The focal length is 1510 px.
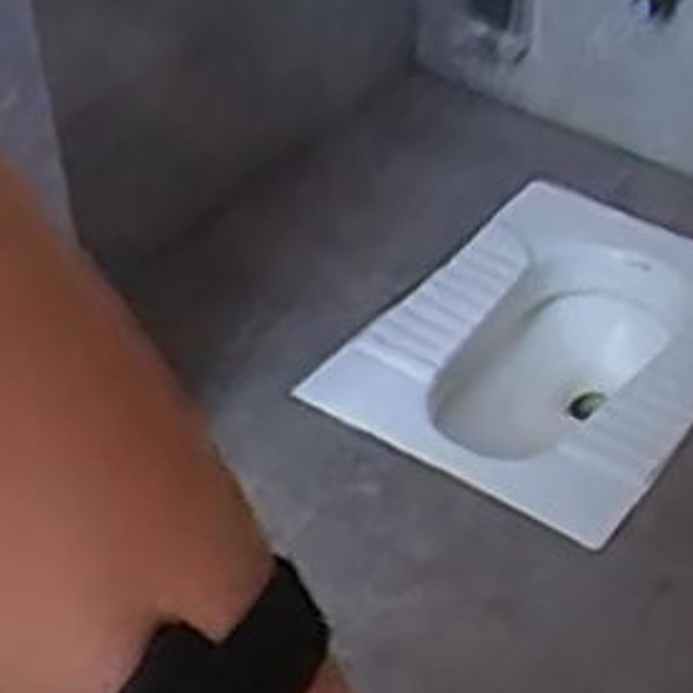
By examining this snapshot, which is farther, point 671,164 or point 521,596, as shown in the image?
point 671,164

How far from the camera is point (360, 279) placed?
165.1 centimetres

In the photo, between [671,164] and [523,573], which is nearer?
[523,573]

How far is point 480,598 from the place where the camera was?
4.936 feet

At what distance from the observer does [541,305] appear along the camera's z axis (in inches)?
68.89

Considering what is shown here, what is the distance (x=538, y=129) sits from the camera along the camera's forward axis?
174.7cm

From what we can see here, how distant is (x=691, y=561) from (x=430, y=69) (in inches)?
25.64

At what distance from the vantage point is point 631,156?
1.725 m

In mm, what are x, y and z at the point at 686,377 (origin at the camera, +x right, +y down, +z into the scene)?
(378, 35, 1673)

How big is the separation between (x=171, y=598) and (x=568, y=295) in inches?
58.49

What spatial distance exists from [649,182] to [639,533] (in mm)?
437

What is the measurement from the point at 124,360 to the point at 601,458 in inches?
50.94

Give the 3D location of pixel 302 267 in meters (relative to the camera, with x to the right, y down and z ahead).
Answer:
(-0.046, -0.083, 1.622)

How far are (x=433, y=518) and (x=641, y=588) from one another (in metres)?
0.220

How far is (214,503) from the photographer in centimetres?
29.1

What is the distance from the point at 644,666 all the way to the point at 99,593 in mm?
1280

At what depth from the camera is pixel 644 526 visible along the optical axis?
149.5cm

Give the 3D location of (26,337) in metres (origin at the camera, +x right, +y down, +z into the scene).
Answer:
(-0.056, -0.001, 0.267)

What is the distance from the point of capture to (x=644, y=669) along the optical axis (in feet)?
4.836

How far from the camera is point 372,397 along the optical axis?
1.576 meters

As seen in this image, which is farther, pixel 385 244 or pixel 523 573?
pixel 385 244
